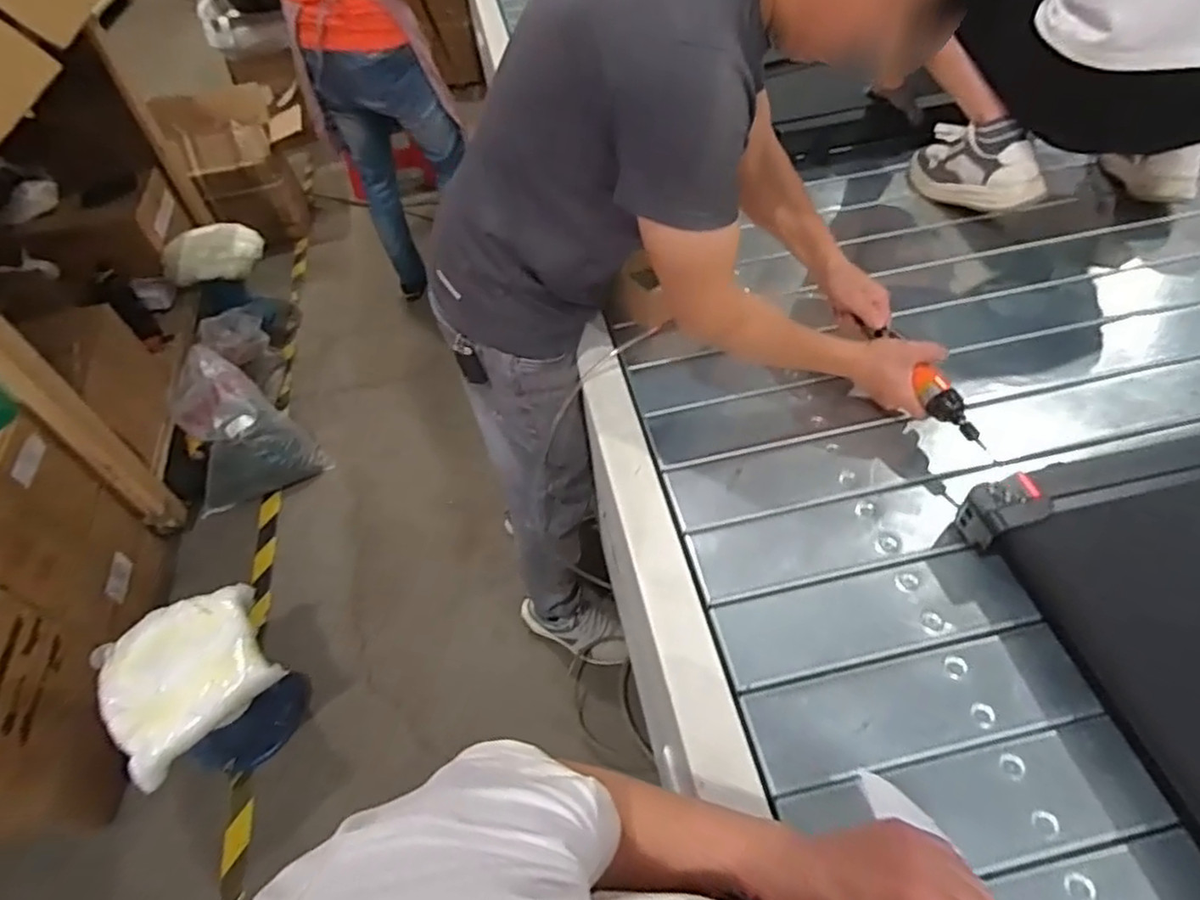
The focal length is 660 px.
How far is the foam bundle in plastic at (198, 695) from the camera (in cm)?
121.0
